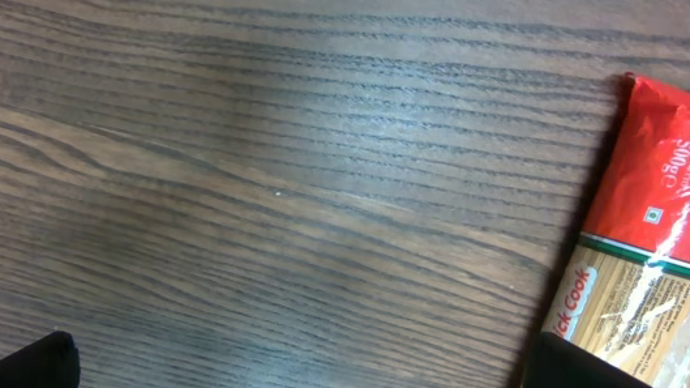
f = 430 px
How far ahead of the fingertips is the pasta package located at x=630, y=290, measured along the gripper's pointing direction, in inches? 2.5 in
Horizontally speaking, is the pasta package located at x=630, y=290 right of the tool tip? Yes
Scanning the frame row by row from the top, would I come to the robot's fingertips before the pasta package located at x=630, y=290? No
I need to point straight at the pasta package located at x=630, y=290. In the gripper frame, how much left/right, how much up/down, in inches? 5.3 in right / 1.2 in down
